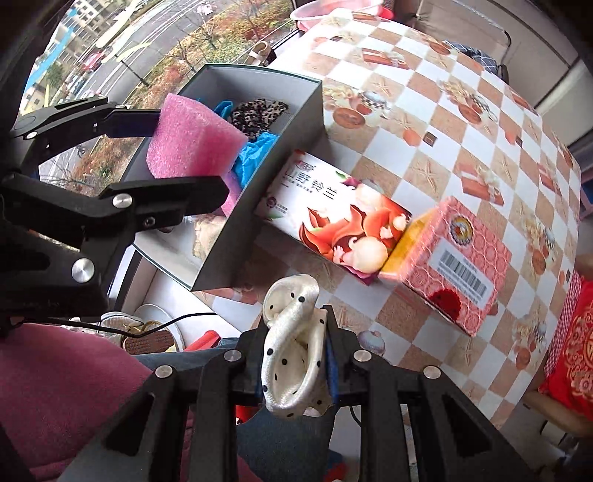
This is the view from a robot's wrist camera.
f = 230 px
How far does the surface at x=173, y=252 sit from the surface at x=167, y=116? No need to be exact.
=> Just about 25 centimeters.
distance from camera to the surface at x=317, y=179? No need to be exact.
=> Roughly 24 centimeters from the viewpoint.
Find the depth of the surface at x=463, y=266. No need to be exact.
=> Around 13 centimeters.
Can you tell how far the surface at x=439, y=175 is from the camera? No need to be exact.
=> About 28 centimeters from the camera.
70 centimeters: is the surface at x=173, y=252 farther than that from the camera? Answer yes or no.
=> no
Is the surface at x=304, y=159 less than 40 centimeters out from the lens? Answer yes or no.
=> yes
